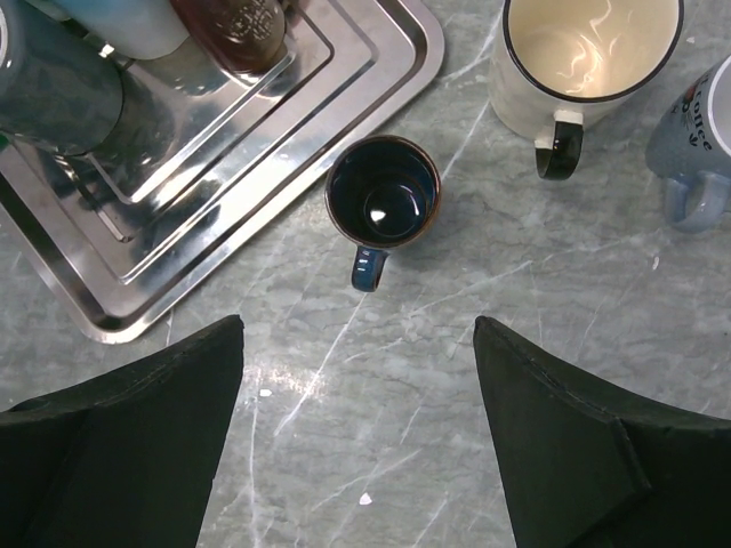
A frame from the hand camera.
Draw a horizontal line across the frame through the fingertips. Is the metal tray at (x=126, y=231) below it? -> No
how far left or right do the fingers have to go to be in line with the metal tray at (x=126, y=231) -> Left 7.4 in
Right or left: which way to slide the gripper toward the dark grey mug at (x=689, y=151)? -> Right
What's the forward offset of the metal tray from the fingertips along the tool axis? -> 6.4 in
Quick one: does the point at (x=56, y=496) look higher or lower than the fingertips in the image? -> Lower
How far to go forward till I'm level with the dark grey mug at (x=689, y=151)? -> 5.0 in
